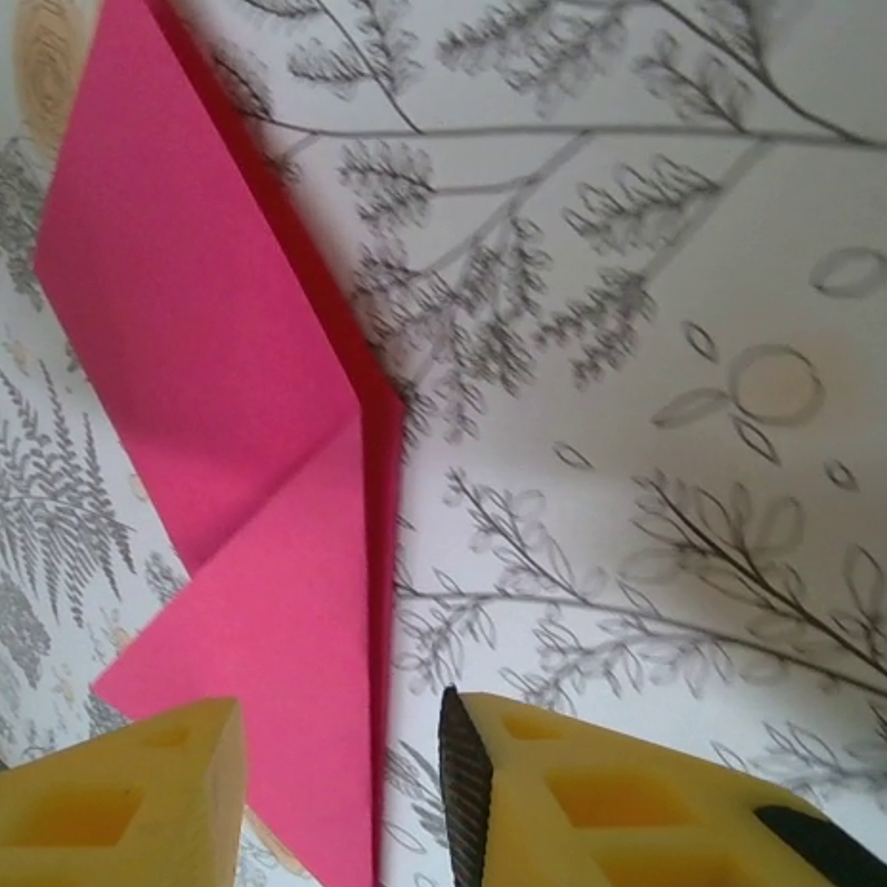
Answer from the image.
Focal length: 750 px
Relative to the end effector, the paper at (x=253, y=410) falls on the left.
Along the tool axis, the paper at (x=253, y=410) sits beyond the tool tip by 6.9 centimetres.
